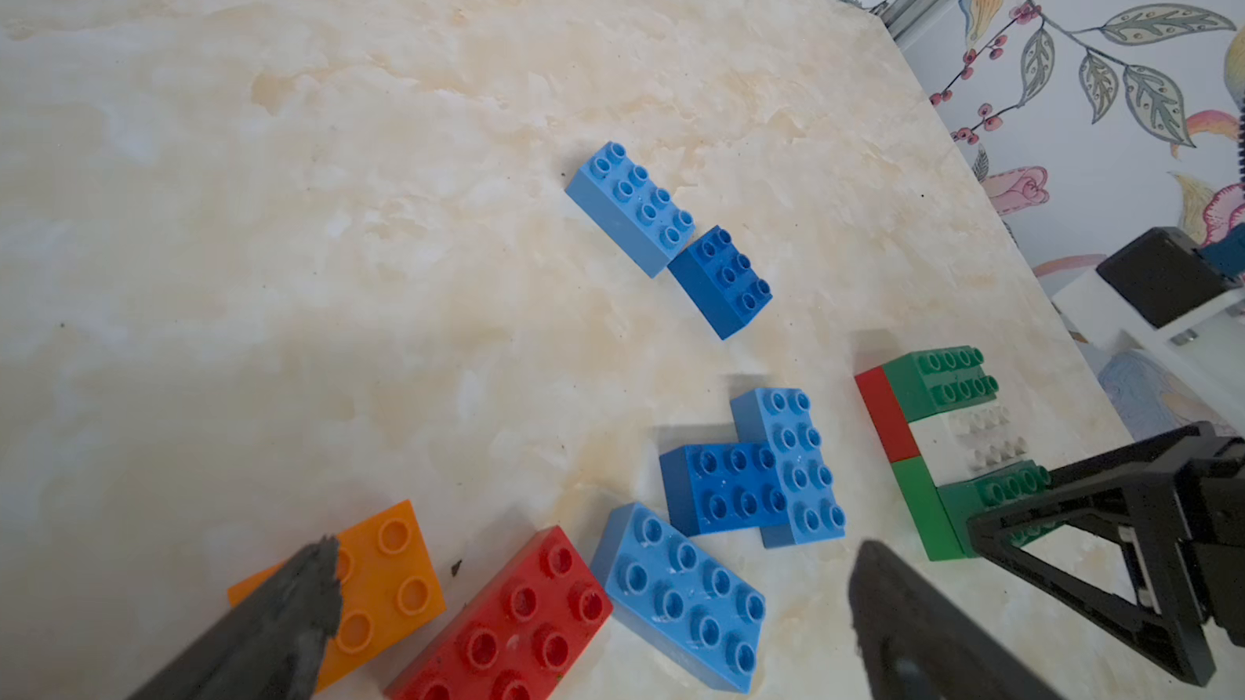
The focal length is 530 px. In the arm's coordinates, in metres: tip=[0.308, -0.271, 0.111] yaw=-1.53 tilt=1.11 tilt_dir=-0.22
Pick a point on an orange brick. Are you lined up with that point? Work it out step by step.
Orange brick: at (386, 589)
Spot straight below the gripper: (465, 602)
Error right in the image ≈ -0.024 m
Error up in the image ≈ 0.002 m
Image right, in the arm's axes = (cos(yaw), sin(yaw)) = (cos(-1.53), sin(-1.53)) = (0.041, -0.999)
Image up, in the arm's axes = (-sin(yaw), cos(yaw)) = (0.999, 0.041)
Move = error right * image right + error up * image up = -0.024 * (0.041, -0.999) + 0.002 * (0.999, 0.041) = (0.001, 0.024) m
New position = tip + move = (0.308, -0.271) + (0.001, 0.024) = (0.309, -0.247) m
Distance to move = sqrt(0.001^2 + 0.024^2) = 0.024 m
Lined up (within 0.02 m)? 0.024 >= 0.02, so no
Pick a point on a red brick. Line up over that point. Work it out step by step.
Red brick: at (503, 639)
Spot straight below the gripper: (465, 602)
Error right in the image ≈ 0.011 m
Error up in the image ≈ -0.008 m
Image right, in the arm's axes = (cos(yaw), sin(yaw)) = (cos(-1.53), sin(-1.53)) = (0.041, -0.999)
Image up, in the arm's axes = (-sin(yaw), cos(yaw)) = (0.999, 0.041)
Move = error right * image right + error up * image up = 0.011 * (0.041, -0.999) + (-0.008) * (0.999, 0.041) = (-0.008, -0.011) m
New position = tip + move = (0.308, -0.271) + (-0.008, -0.011) = (0.300, -0.282) m
Distance to move = sqrt((-0.008)^2 + (-0.011)^2) = 0.014 m
Lined up before the move (within 0.02 m)? 0.014 < 0.02, so yes
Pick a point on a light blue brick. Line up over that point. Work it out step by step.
Light blue brick: at (682, 599)
Spot straight below the gripper: (465, 602)
Error right in the image ≈ 0.072 m
Error up in the image ≈ 0.002 m
Image right, in the arm's axes = (cos(yaw), sin(yaw)) = (cos(-1.53), sin(-1.53)) = (0.041, -0.999)
Image up, in the arm's axes = (-sin(yaw), cos(yaw)) = (0.999, 0.041)
Move = error right * image right + error up * image up = 0.072 * (0.041, -0.999) + 0.002 * (0.999, 0.041) = (0.005, -0.072) m
New position = tip + move = (0.308, -0.271) + (0.005, -0.072) = (0.313, -0.343) m
Distance to move = sqrt(0.005^2 + (-0.072)^2) = 0.072 m
Lined up before the move (within 0.02 m)? 0.072 >= 0.02, so no
